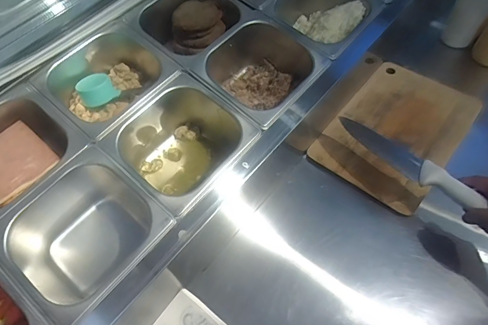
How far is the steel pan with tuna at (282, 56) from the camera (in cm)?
59.5
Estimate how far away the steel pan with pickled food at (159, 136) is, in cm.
53.7
